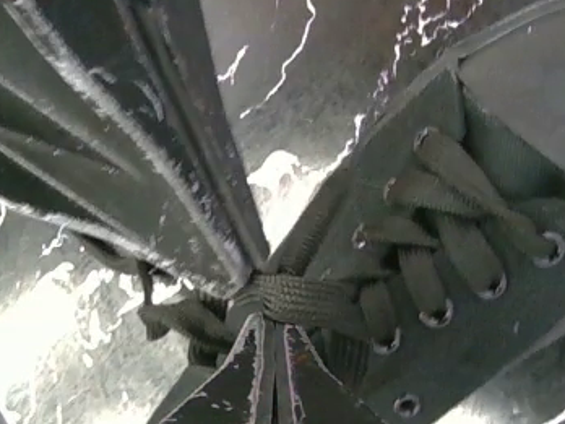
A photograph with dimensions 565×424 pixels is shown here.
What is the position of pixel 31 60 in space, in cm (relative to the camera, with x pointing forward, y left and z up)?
(10.7, 4.2, 2.5)

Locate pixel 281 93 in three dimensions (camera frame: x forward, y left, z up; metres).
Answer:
(0.257, 0.000, 0.047)

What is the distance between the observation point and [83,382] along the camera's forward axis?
294mm

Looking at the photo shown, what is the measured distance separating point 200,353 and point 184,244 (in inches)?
2.46

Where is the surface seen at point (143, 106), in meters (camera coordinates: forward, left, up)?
(0.103, 0.022, 0.017)

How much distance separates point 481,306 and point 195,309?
0.259 feet

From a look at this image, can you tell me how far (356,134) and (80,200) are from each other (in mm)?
134

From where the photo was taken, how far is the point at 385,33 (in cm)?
23.9

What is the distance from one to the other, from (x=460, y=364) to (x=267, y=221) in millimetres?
105

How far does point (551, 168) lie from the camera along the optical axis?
16.6 cm

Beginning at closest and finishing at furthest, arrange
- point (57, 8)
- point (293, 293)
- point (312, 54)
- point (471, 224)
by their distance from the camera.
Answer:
point (57, 8)
point (293, 293)
point (471, 224)
point (312, 54)

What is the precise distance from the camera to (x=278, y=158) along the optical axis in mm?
256

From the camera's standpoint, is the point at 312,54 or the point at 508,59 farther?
the point at 312,54

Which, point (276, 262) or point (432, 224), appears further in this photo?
point (432, 224)

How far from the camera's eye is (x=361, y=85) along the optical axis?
242 mm

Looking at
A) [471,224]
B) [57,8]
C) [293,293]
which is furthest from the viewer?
[471,224]

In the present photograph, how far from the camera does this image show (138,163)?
11.6 cm

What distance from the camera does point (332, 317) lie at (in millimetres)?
152

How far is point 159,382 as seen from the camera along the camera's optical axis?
0.898ft

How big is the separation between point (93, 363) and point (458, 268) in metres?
0.192

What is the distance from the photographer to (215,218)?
0.403 ft

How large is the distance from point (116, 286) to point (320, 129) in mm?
120

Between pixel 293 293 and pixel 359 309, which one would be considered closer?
pixel 293 293
